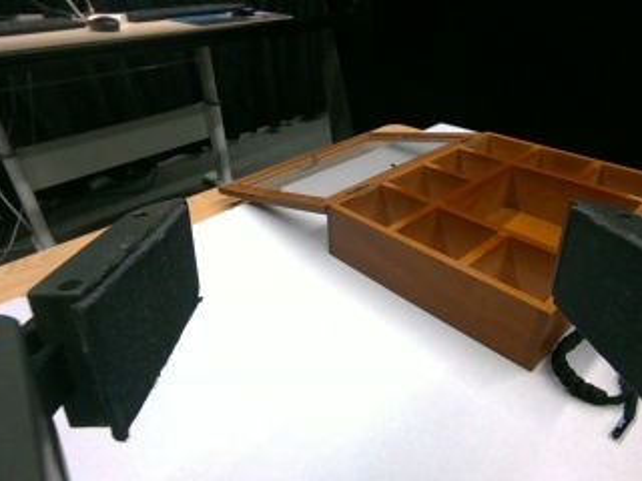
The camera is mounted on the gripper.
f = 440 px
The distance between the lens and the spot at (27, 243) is 167.7 centimeters.
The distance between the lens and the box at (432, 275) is 30.7 centimeters.
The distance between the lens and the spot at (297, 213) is 46.7 centimeters.
